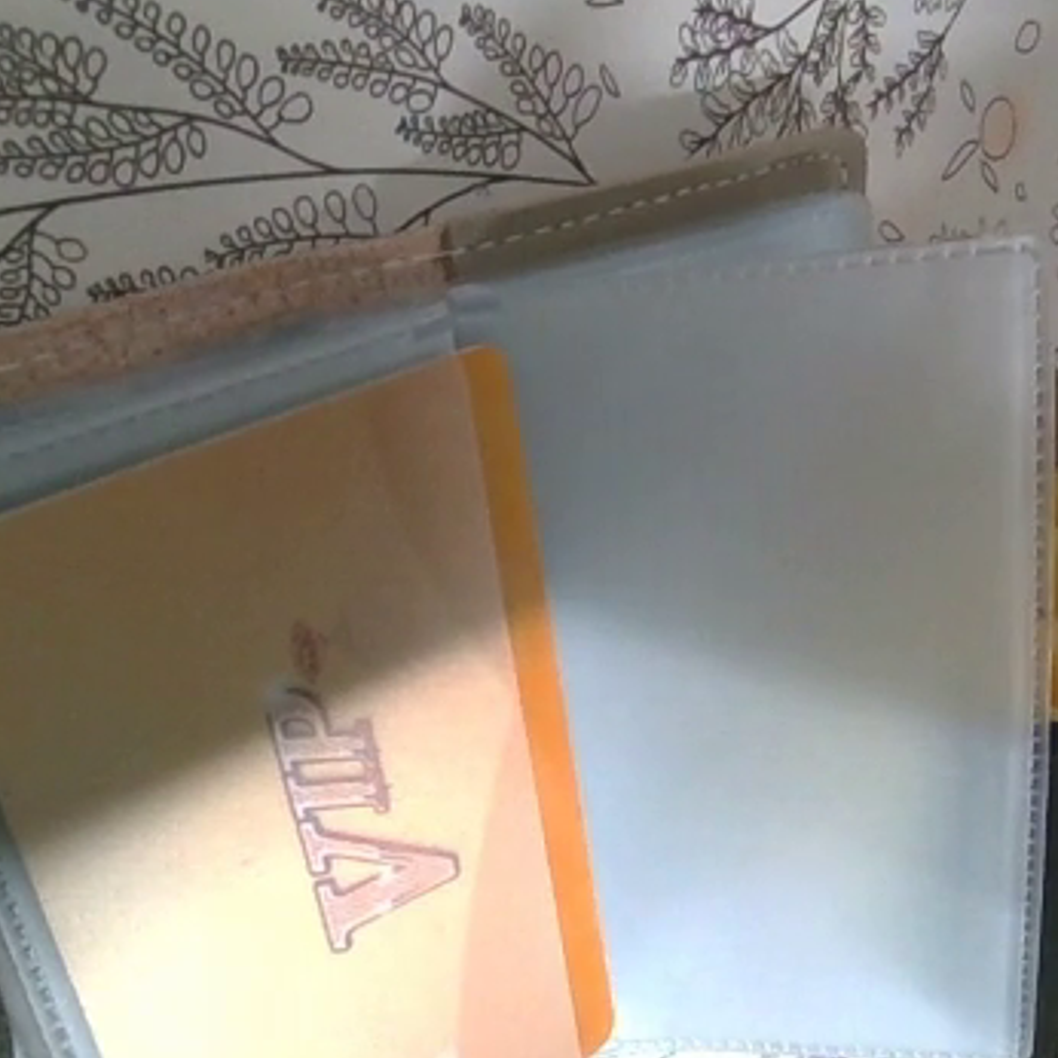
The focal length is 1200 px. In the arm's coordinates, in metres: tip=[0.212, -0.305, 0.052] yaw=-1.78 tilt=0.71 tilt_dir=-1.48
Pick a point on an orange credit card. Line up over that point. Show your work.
Orange credit card: pixel (255, 658)
Where the gripper would land: (379, 881)
Offset right in the image: about -0.011 m
Offset up in the image: about 0.025 m
Image right, in the arm's axes = (cos(yaw), sin(yaw)) = (cos(-1.78), sin(-1.78)) = (-0.208, -0.978)
Image up, in the arm's axes = (-sin(yaw), cos(yaw)) = (0.978, -0.208)
Move = offset right * image right + offset up * image up = -0.011 * (-0.208, -0.978) + 0.025 * (0.978, -0.208) = (0.027, 0.006) m
New position = tip + move = (0.212, -0.305) + (0.027, 0.006) = (0.239, -0.299) m
Length of the move = sqrt(0.027^2 + 0.006^2) = 0.028 m
Already lined up (within 0.02 m)? 0.028 >= 0.02, so no
